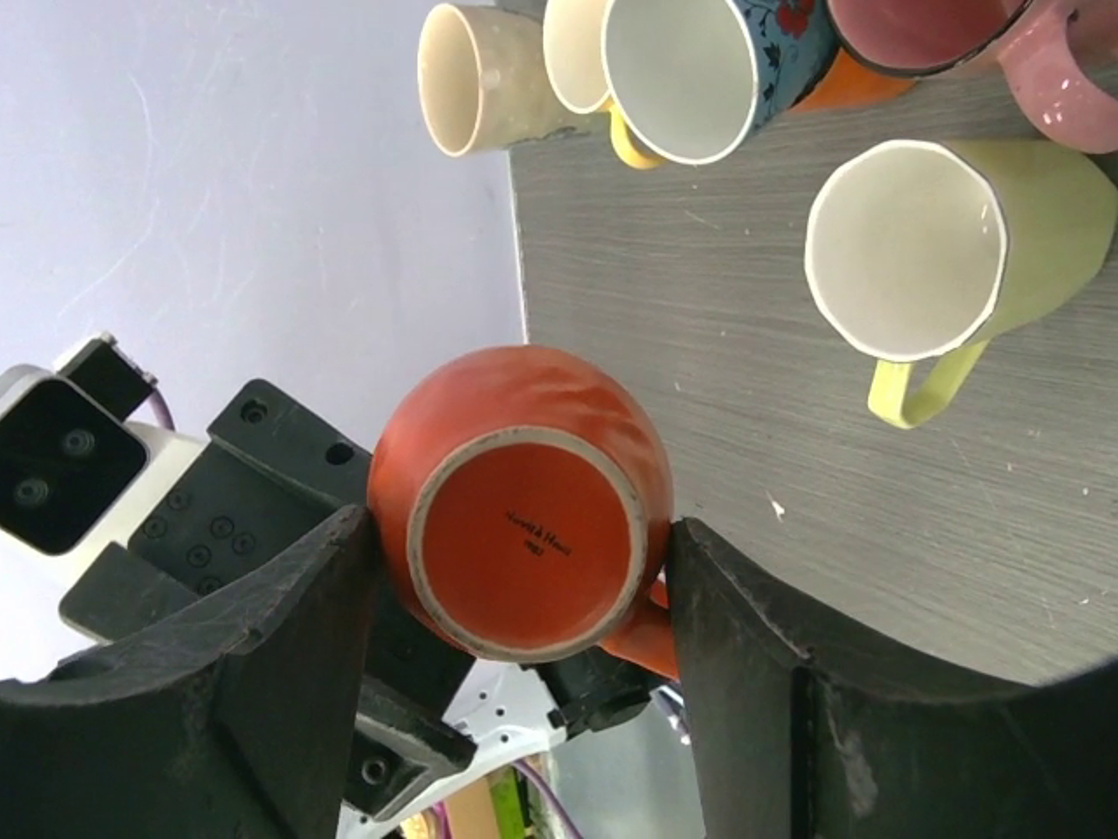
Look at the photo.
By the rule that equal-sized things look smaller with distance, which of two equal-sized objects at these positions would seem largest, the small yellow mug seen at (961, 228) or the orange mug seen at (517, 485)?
the orange mug
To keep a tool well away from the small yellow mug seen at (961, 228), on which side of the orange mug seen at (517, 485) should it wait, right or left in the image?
left
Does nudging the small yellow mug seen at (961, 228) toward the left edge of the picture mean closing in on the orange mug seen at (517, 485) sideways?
yes
